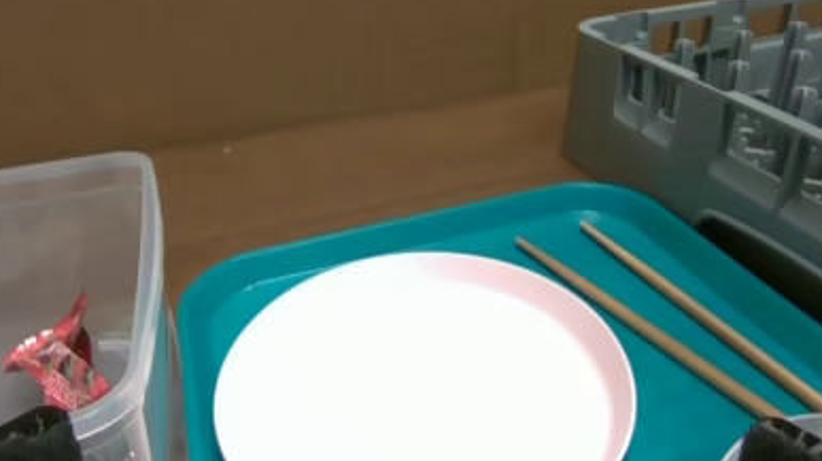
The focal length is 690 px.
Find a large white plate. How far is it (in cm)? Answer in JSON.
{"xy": [425, 389], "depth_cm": 32.4}
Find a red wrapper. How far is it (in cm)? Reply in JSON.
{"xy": [54, 355], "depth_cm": 28.4}
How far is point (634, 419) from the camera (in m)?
0.281
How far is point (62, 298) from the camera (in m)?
0.356
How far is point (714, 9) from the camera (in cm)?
55.2
